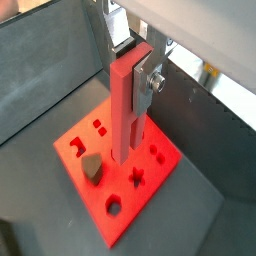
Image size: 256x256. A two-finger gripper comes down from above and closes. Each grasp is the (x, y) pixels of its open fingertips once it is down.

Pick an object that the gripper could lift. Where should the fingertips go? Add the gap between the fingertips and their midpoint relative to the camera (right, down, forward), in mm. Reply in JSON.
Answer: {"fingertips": [[80, 180], [108, 165]], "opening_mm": 64, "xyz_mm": [-67, 73, 343]}

